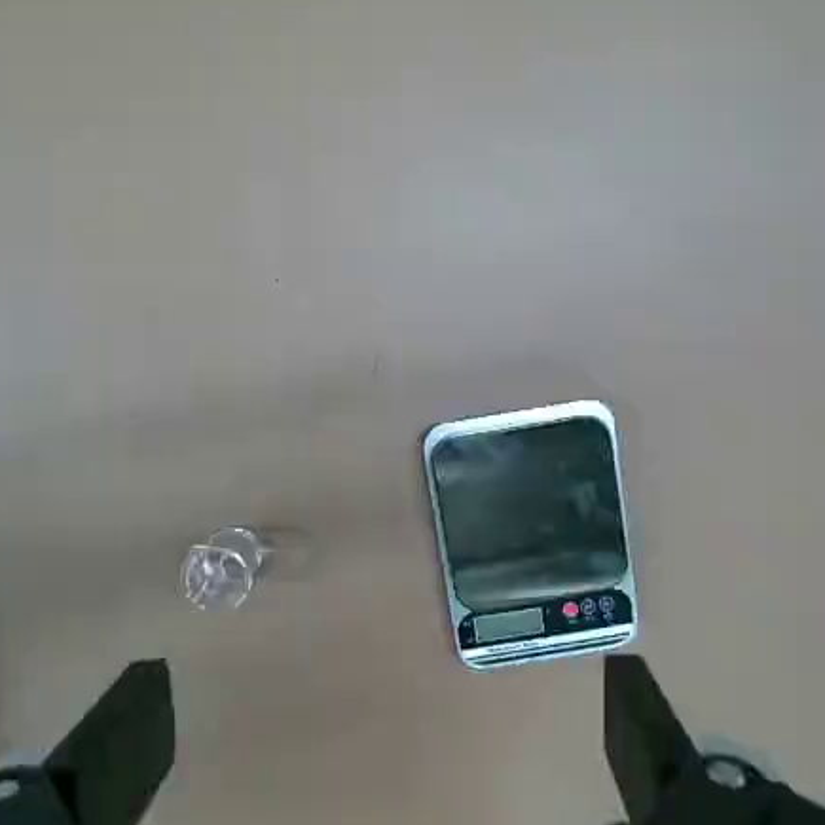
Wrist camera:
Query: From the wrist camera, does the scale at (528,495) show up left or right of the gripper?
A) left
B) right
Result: B
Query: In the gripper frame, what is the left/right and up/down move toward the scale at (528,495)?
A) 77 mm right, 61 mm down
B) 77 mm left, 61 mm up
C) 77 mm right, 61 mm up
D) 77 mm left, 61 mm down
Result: A
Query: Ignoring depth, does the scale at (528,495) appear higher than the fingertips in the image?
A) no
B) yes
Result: B
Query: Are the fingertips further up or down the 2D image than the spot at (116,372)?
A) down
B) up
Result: A
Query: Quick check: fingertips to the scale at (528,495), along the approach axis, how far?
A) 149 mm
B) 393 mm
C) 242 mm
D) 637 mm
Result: B
